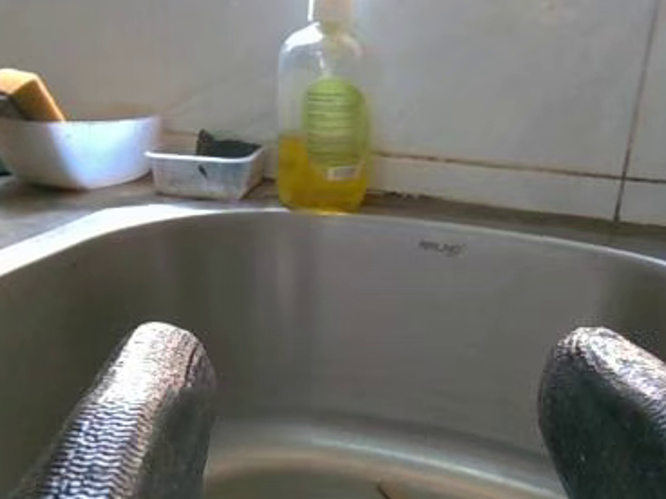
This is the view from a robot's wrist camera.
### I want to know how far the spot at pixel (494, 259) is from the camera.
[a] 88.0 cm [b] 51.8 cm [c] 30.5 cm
b

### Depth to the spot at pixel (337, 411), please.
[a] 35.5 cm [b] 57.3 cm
b

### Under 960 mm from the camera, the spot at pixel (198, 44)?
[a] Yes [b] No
a

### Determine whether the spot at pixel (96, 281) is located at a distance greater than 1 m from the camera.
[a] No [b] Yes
a

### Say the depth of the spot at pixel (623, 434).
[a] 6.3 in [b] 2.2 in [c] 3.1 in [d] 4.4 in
c

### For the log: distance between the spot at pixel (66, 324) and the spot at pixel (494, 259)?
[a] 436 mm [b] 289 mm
b

